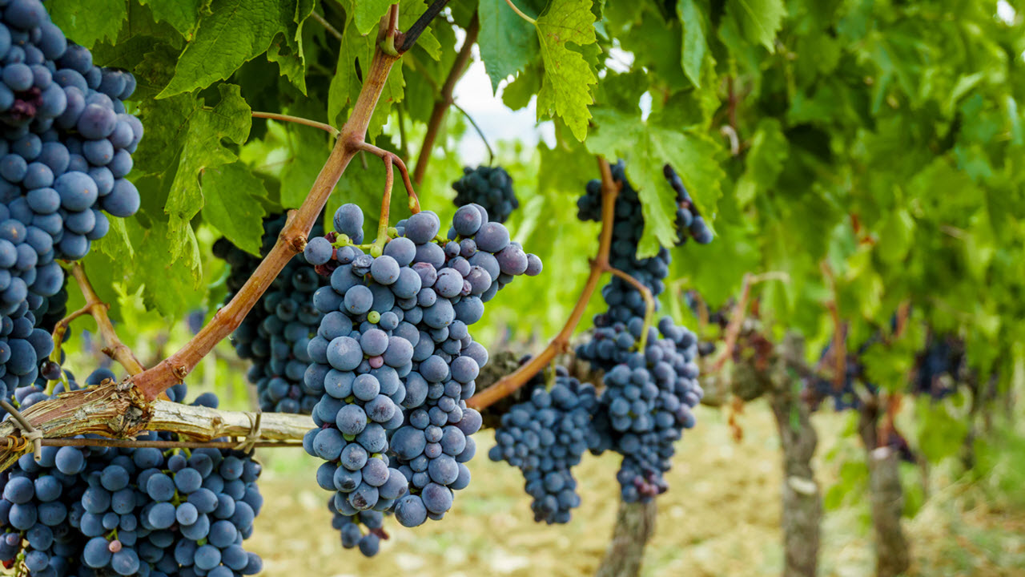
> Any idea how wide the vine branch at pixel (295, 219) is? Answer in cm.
1.4 centimetres
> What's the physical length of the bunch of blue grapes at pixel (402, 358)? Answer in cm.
17.7 centimetres
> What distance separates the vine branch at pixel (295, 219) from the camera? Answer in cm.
50.4 centimetres
